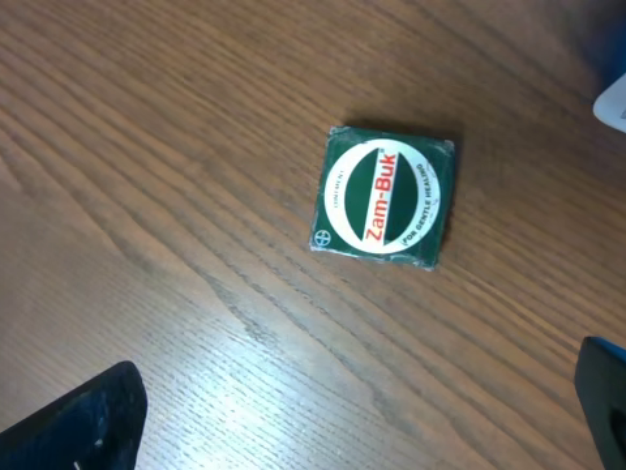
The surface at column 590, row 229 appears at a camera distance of 207 millimeters.
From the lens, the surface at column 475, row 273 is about 218 millimeters away.
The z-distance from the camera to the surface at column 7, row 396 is 269 millimeters.
